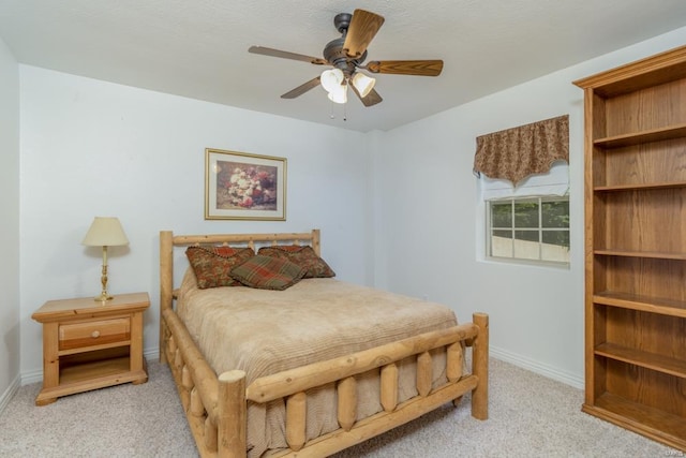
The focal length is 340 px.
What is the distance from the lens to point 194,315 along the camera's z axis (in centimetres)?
229

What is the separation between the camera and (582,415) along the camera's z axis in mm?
2172

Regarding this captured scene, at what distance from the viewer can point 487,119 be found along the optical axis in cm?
321

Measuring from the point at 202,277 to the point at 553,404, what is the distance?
276cm

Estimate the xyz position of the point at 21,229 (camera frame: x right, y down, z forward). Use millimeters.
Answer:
(-2445, 0, 2602)

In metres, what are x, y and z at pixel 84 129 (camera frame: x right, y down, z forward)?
(-2.13, -0.82, 2.82)

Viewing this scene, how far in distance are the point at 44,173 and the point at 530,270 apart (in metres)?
4.01

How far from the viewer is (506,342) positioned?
3.07 m

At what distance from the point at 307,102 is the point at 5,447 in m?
3.22

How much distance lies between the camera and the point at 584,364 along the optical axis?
2324 mm

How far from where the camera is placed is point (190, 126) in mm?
3275

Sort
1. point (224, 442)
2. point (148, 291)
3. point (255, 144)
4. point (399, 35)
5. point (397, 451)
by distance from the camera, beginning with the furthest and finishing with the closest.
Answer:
point (255, 144)
point (148, 291)
point (399, 35)
point (397, 451)
point (224, 442)

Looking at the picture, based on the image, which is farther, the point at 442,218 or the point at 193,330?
the point at 442,218

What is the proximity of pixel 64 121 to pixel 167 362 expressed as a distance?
7.04 feet

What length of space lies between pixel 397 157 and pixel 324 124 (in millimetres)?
966

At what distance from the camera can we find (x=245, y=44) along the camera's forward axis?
2289mm

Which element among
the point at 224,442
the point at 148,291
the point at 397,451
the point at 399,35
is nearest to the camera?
the point at 224,442

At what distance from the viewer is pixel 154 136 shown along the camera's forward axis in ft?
10.2

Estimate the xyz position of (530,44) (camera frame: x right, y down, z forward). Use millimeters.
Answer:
(1254, -1236, 2291)

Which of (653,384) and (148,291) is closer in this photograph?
(653,384)

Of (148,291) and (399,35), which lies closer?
(399,35)

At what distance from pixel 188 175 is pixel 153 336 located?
1.52 m

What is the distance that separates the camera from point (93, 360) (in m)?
2.76
